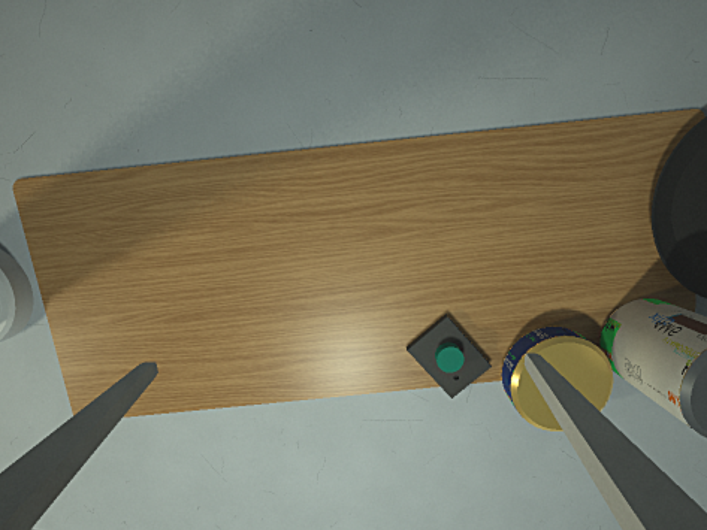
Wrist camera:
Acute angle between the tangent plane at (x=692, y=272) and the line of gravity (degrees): 69
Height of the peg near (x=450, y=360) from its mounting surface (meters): 0.011
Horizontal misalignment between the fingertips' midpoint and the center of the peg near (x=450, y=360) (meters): 0.117
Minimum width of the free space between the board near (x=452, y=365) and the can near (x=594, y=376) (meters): 0.010
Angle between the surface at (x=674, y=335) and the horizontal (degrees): 90
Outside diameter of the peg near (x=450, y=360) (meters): 0.023
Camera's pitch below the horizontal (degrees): 81
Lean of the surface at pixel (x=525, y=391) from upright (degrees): 89
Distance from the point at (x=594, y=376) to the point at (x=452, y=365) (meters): 0.115
